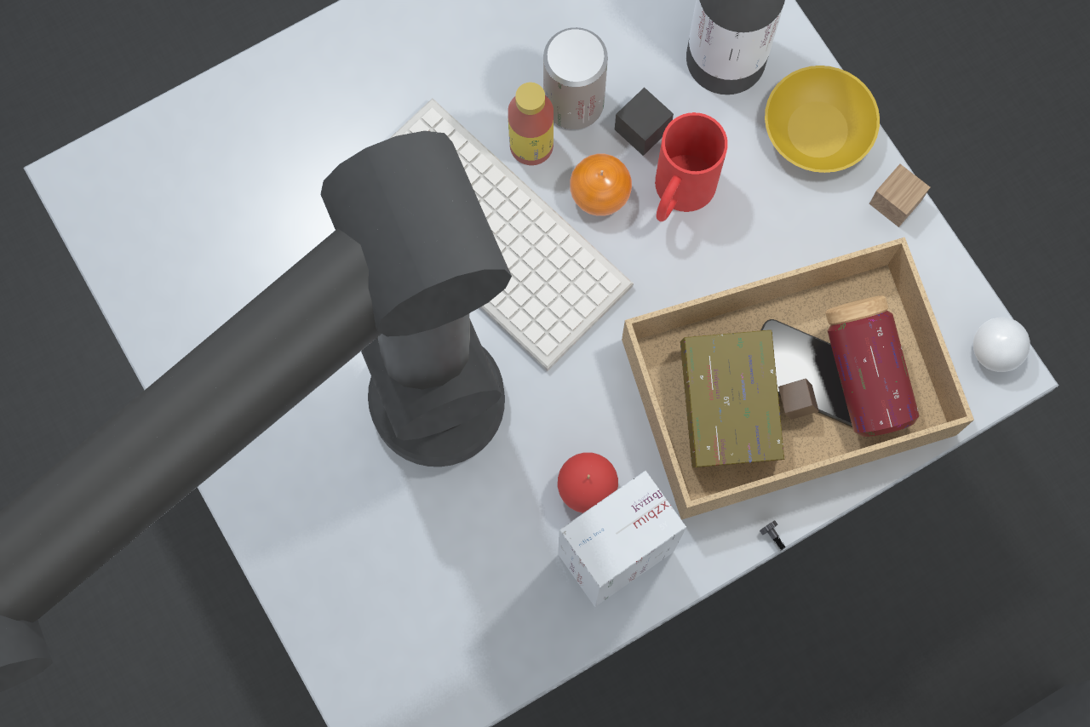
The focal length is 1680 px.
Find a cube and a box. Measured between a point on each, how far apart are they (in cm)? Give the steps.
Cube: pixel (798, 398), depth ≈ 170.5 cm
Box: pixel (731, 398), depth ≈ 168.5 cm
Difference in the image plane ≈ 7.0 cm
Depth difference = 170.5 − 168.5 = 2.0 cm
Distance = √(difference in the image plane² + depth difference²) = √(7.0² + 2.0²) = 7.3 cm
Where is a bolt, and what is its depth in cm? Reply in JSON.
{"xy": [773, 534], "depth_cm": 170.4}
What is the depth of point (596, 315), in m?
1.761
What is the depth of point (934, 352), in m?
1.714
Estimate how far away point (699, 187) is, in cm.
173.4
